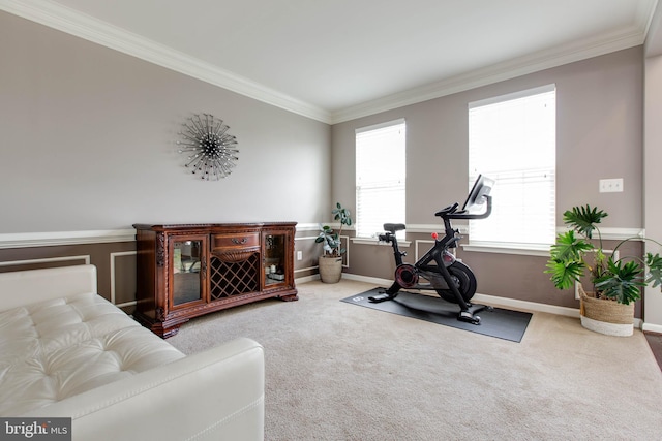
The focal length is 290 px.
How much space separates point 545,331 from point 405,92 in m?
3.08

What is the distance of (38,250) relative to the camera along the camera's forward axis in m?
2.28

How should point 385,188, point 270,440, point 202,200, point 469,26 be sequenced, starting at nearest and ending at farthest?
point 270,440
point 469,26
point 202,200
point 385,188

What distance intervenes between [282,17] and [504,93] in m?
2.46

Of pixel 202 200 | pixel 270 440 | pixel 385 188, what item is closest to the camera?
pixel 270 440

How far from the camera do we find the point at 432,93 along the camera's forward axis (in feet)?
12.2

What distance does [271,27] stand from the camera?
2.57 meters

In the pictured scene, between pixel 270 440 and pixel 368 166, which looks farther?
pixel 368 166

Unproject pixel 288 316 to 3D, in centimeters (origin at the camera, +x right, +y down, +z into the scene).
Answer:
(-43, 96, 293)

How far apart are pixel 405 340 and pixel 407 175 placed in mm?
2268

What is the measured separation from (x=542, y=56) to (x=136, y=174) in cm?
415

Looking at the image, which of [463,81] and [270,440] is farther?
[463,81]

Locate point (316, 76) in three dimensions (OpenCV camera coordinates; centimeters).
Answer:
(-18, -170, 349)

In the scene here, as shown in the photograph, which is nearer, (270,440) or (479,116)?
(270,440)

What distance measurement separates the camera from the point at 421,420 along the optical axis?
4.77 feet

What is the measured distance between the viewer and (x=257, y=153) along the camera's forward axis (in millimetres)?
3732

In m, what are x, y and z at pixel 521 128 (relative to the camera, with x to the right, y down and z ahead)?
(2.05, -0.99, 3.16)

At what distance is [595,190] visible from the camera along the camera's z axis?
2777mm

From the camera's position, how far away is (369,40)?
2770 mm

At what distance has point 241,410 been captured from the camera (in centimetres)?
80

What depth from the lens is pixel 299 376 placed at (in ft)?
6.05

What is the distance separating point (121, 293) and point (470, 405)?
9.44 feet

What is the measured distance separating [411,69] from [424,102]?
0.59m
